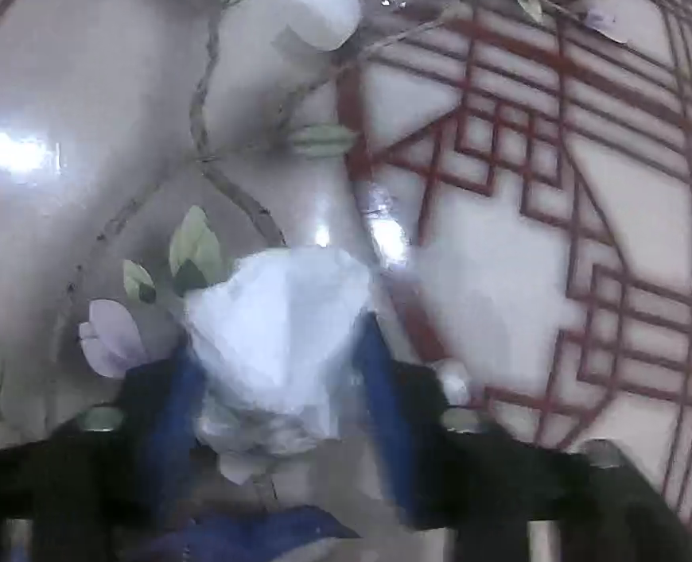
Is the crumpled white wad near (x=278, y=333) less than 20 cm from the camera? Yes.
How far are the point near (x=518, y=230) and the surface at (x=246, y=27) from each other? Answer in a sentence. The real-world distance between the point near (x=518, y=230) and the surface at (x=246, y=27) is approximately 14.9 cm.
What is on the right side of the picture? It is a dark red geometric lattice pattern on a pale, shiny surface.
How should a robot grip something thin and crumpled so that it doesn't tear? Gently, with light pressure
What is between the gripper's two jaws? A crumpled white wad
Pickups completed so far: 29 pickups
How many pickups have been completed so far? 29 pickups have been completed so far.
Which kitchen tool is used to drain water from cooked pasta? A colander
